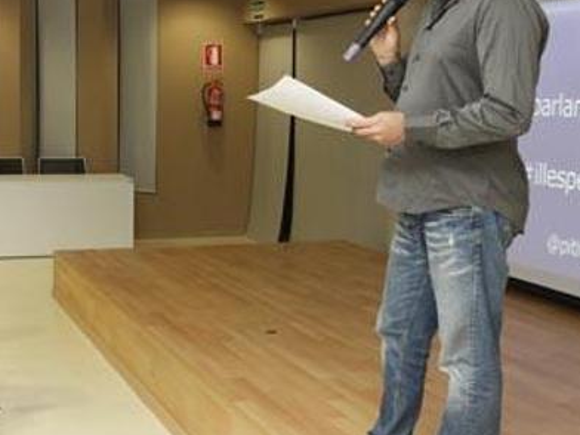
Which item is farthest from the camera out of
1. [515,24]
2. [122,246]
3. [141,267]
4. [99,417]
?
[122,246]

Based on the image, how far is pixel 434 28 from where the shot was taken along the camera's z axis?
8.33 ft

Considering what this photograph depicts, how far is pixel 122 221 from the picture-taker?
8770mm

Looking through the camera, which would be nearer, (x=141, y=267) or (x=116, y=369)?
(x=116, y=369)

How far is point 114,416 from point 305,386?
3.25 feet

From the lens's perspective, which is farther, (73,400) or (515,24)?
(73,400)

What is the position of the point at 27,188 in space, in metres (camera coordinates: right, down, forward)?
(-2.27, -0.25, 8.44)

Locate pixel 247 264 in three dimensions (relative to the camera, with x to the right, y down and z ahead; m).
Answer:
(-0.29, 0.32, 6.78)

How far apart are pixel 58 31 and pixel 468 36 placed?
7783mm

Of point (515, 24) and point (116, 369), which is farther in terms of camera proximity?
point (116, 369)

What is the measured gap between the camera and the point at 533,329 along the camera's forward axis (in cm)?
507

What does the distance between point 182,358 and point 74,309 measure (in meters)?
2.17

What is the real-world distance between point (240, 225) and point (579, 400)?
6.78 metres

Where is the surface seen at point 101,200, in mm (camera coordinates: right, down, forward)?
(-1674, -151, 8696)

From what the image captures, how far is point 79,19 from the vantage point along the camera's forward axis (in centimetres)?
961

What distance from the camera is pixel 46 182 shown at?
8.54m

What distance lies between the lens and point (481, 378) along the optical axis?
8.16 ft

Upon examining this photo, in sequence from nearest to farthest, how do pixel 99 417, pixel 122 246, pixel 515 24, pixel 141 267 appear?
pixel 515 24 → pixel 99 417 → pixel 141 267 → pixel 122 246

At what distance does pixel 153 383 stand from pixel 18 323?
6.06 ft

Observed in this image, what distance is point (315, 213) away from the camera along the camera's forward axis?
9028 mm

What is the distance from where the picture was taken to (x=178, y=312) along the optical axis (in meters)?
5.27

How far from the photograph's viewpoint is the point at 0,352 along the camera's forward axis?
540cm

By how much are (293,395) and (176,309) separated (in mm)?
1656
